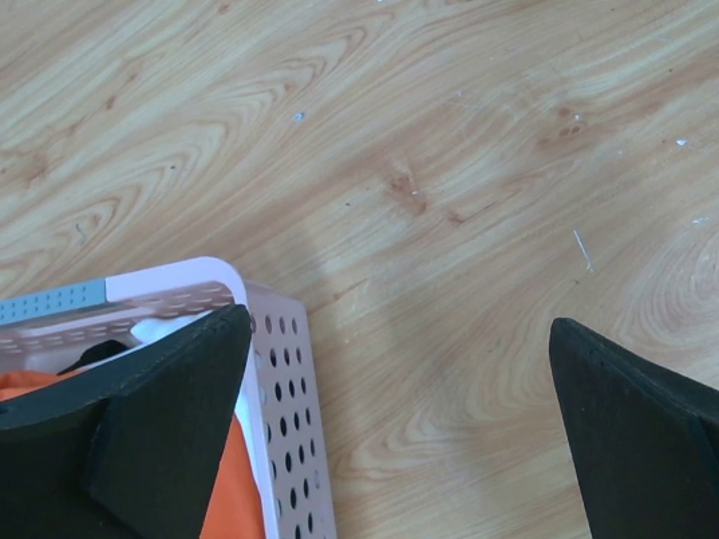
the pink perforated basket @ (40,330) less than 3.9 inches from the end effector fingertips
nope

